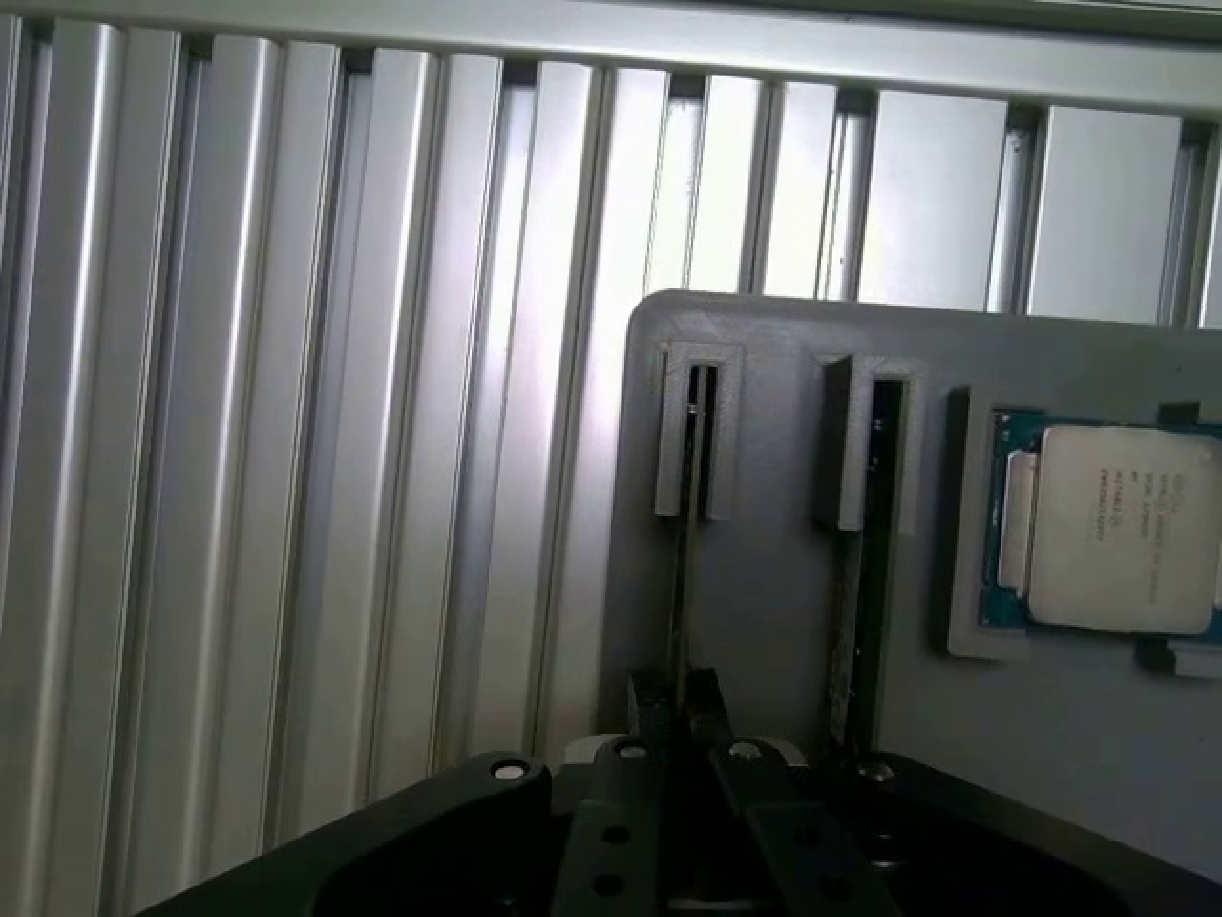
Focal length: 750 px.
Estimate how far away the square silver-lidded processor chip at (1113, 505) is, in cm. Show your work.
Physical size ~ 4.2 cm
Opposite edges: (1104, 630), (1120, 426)
Apparent size = sqrt((1120 - 1104)**2 + (630 - 426)**2) = 205 px
Distance from the camera = focal length * physical size / apparent size = 750 * 4.2 / 205 = 15.4 cm
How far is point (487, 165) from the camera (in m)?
0.181
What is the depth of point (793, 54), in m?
0.176
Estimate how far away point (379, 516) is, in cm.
18.1
